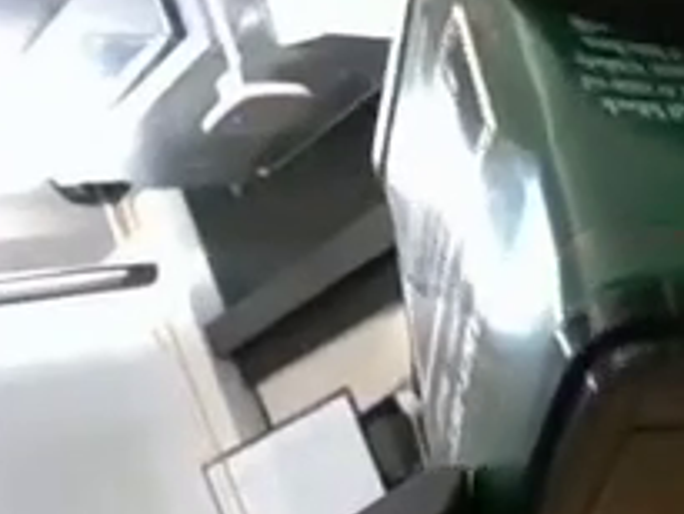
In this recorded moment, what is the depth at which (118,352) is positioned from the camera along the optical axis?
14.792 ft

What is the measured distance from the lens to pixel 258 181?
437.0 centimetres

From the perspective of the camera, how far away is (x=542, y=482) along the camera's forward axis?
93mm

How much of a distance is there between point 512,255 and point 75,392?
4458 mm

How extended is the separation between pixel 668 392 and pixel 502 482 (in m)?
0.020

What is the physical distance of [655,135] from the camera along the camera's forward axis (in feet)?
0.318

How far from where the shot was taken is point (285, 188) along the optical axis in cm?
430.8

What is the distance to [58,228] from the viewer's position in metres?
4.511

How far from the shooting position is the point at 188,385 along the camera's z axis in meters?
4.497

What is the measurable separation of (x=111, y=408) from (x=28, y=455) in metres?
0.333

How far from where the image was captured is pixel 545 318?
92mm

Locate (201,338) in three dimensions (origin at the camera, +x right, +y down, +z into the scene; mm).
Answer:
(-516, 324, 4447)

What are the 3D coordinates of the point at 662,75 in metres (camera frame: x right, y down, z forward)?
(0.031, -0.018, 0.102)

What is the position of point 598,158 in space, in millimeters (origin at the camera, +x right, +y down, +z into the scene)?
(23, -9, 95)

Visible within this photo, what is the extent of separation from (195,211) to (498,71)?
4.439 meters

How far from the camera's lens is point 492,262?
106 millimetres
